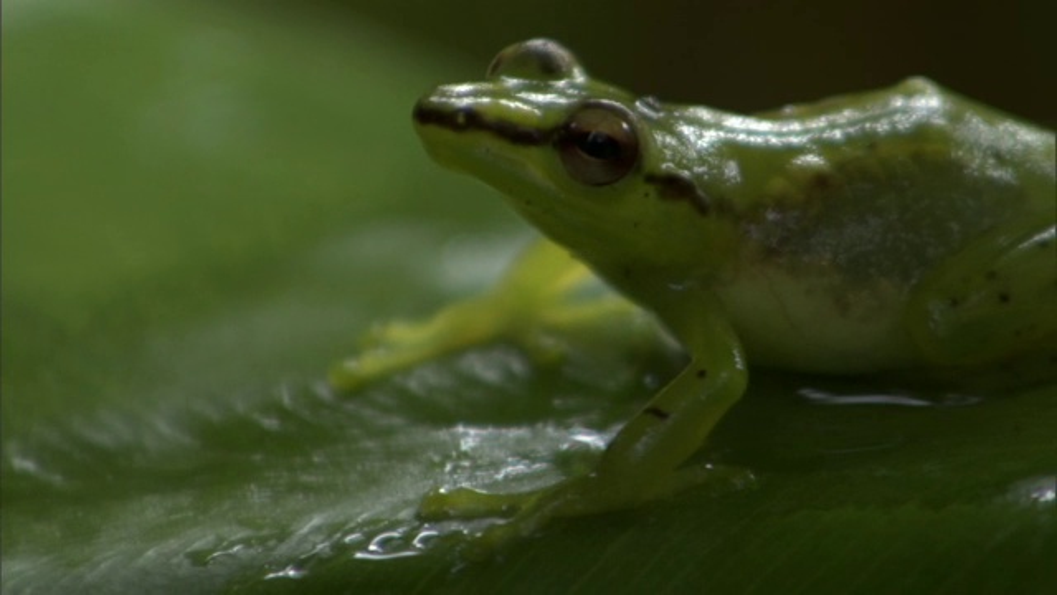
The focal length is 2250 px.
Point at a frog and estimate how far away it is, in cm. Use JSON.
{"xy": [737, 252], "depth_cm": 8.8}
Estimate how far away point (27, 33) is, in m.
0.115
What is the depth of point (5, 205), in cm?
10.6
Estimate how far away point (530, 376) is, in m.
0.093
